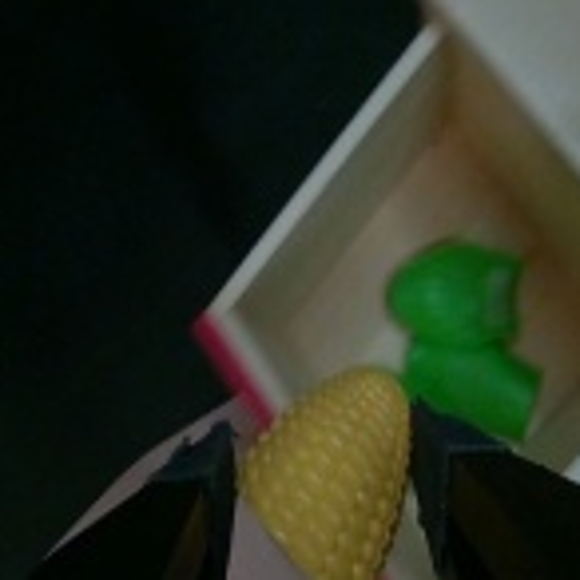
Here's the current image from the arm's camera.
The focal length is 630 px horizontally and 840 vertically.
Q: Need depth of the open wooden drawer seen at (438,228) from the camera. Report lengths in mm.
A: about 285 millimeters
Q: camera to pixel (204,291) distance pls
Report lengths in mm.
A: about 310 millimeters
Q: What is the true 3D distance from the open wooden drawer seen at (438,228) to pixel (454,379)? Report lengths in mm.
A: about 52 millimeters
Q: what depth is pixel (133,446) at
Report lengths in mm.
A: about 309 millimeters
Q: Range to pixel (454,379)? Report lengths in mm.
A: about 274 millimeters
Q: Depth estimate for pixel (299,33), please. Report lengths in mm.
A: about 314 millimeters
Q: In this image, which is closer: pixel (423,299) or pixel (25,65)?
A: pixel (423,299)
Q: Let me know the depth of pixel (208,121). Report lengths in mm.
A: about 318 millimeters
